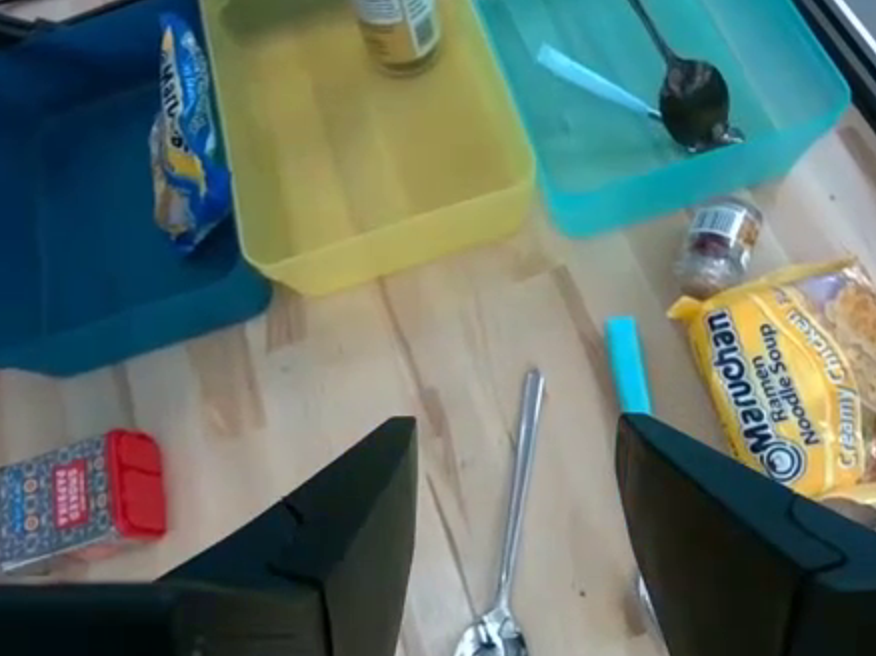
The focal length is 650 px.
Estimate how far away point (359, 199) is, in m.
0.473
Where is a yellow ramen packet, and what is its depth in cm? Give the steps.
Position in the image: (835, 421)
Edges: (766, 278), (871, 501)
Apparent size = sqrt((871 - 766)**2 + (501 - 278)**2) = 246 px
True size ~ 12.9 cm
Depth = focal length * true size / apparent size = 650 * 12.9 / 246 = 34.1 cm
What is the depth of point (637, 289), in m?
0.421
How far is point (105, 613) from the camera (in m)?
0.035
